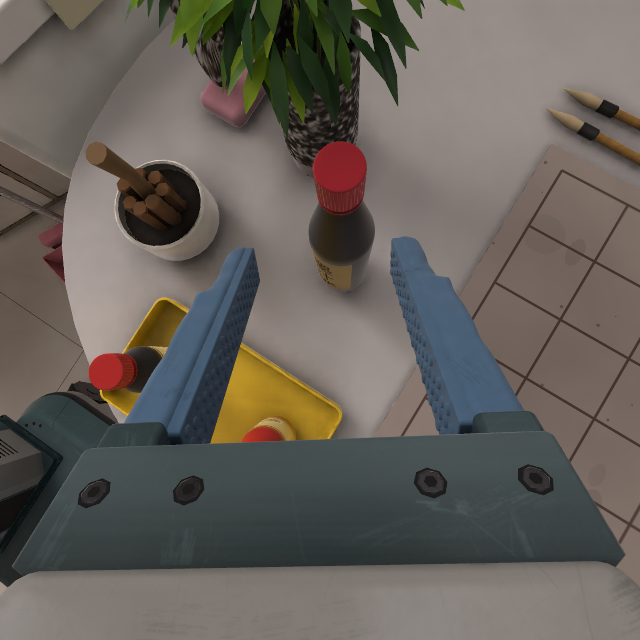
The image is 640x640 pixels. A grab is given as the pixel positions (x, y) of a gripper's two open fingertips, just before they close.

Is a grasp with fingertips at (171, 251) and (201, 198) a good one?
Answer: No

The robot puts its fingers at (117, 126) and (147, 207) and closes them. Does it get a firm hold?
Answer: Yes

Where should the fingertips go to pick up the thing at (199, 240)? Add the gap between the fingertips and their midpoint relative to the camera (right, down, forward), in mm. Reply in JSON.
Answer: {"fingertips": [[104, 191], [136, 154]], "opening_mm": 42, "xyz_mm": [-168, -124, 316]}

